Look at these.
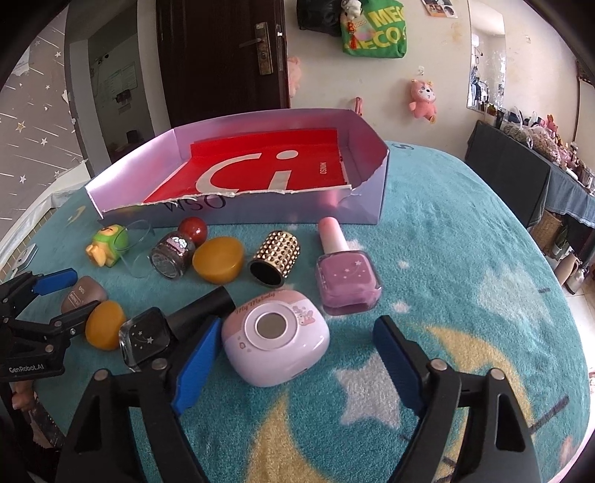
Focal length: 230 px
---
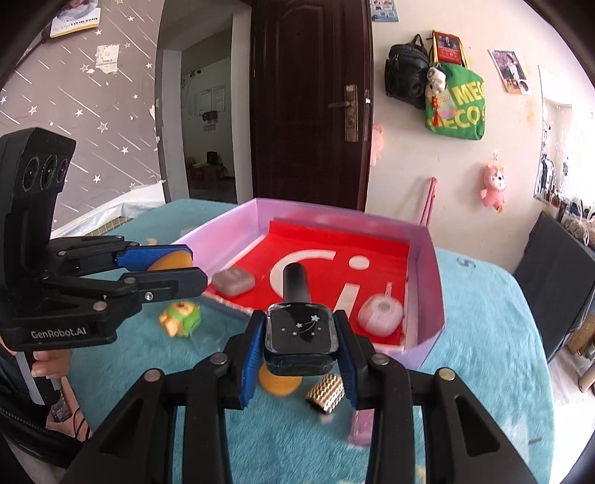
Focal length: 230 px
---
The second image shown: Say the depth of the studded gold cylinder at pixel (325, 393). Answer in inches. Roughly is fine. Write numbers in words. six inches
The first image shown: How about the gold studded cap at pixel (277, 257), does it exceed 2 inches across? no
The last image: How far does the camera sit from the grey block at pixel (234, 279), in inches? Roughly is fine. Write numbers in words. eleven inches
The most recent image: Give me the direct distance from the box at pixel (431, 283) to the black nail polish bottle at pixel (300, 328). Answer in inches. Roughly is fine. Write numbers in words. seven inches
